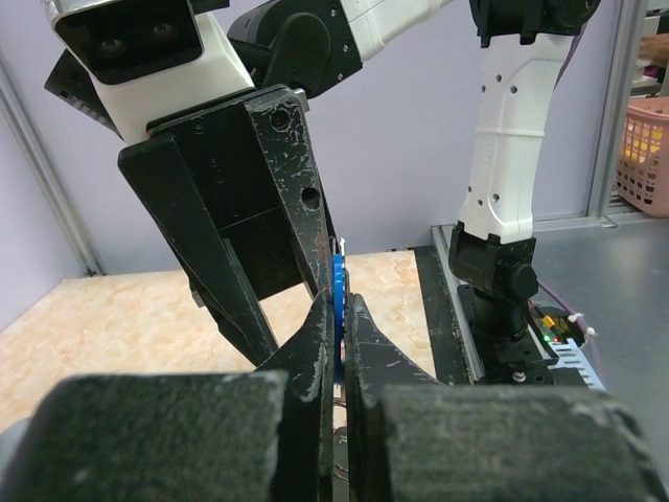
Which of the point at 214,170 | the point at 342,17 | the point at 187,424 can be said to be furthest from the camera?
the point at 342,17

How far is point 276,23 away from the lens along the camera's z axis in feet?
0.751

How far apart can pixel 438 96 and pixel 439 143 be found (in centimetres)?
8.0

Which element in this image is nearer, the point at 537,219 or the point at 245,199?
the point at 245,199

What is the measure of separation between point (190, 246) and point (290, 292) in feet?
1.703

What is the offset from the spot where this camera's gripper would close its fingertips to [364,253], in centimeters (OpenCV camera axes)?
(4.8, -1.5, 68.1)

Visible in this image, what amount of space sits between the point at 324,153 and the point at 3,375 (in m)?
0.600

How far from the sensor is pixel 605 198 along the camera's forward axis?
0.725 meters

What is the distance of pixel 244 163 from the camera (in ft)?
0.555

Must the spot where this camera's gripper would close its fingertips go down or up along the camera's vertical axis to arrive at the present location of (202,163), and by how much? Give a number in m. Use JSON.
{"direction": "up", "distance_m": 0.054}

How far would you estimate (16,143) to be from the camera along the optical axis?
0.741m

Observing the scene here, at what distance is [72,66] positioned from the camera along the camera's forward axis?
0.642ft

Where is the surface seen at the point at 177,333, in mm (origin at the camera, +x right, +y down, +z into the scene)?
(-247, 123, 617)

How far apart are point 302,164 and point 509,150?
28.9 cm

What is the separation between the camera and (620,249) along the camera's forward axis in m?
0.639

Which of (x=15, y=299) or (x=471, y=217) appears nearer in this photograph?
(x=471, y=217)

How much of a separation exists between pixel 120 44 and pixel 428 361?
452 mm

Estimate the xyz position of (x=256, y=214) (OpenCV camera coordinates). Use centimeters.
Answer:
(-3.7, -1.6, 18.2)

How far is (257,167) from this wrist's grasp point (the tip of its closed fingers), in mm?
69

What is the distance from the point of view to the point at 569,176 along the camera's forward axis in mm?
721

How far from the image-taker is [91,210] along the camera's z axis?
83.4cm

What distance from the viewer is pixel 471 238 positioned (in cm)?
44.1

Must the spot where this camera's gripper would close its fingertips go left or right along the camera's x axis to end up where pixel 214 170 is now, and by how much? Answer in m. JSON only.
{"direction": "left", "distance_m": 0.052}

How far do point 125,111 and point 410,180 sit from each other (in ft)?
2.106

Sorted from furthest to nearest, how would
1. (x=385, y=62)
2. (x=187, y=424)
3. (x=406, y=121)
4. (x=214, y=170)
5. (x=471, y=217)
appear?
(x=406, y=121), (x=385, y=62), (x=471, y=217), (x=214, y=170), (x=187, y=424)

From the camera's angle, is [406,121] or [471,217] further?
[406,121]

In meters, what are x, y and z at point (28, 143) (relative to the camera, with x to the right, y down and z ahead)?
(-0.578, -0.200, 0.749)
